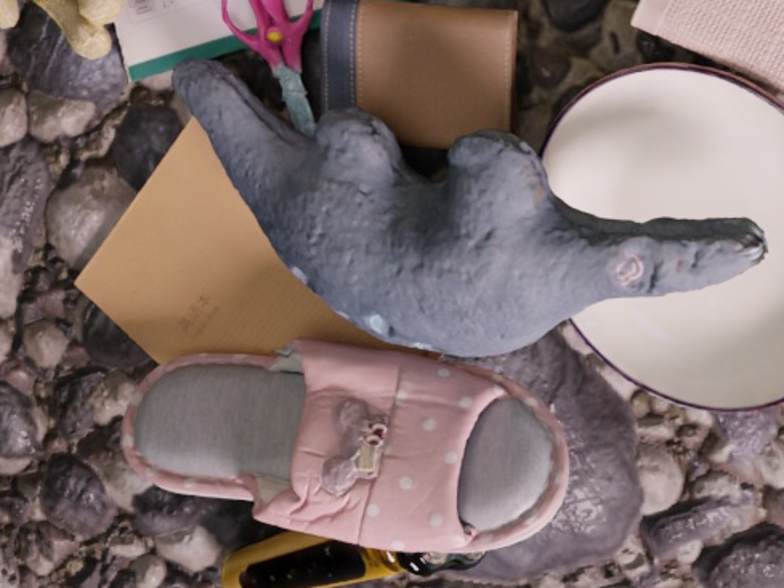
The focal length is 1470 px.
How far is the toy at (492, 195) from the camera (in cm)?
80.2
